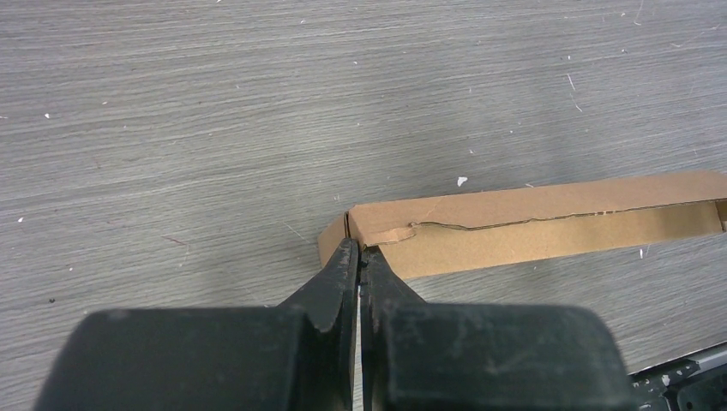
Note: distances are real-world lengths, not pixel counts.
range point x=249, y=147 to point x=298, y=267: 97 millimetres.
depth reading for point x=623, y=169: 343 millimetres.
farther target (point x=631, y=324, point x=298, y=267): Point x=631, y=324.
